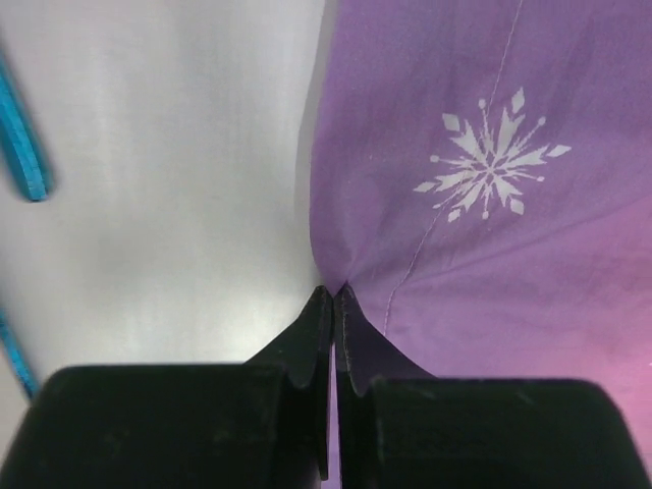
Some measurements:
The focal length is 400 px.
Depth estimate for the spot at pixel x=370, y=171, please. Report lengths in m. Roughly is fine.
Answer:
0.12m
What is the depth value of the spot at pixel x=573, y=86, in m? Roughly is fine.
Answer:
0.11m
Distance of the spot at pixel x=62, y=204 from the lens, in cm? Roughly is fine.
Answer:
11cm
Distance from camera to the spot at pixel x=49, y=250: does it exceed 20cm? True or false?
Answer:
false
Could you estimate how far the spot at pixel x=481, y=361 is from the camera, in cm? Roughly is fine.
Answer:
17cm
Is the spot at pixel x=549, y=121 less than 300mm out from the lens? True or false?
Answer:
true
